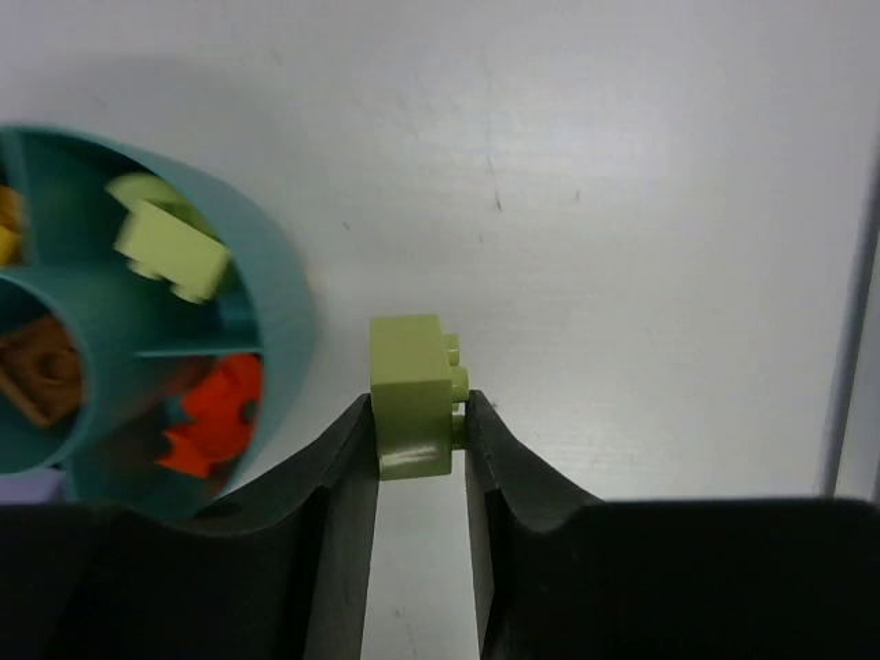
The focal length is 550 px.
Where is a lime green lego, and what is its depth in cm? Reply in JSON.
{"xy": [420, 385], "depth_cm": 13.6}
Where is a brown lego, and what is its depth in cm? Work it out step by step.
Position in the image: (41, 374)
Edge pixels: (18, 330), (60, 418)
Apparent size = √((60 - 18)² + (418 - 330)²) = 98 px
Actual size ≈ 3.2 cm
Distance from the camera = focal length · actual size / apparent size = 550 · 3.2 / 98 = 18.0 cm
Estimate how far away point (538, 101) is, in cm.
25.0
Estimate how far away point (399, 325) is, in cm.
15.9
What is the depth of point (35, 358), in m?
0.179
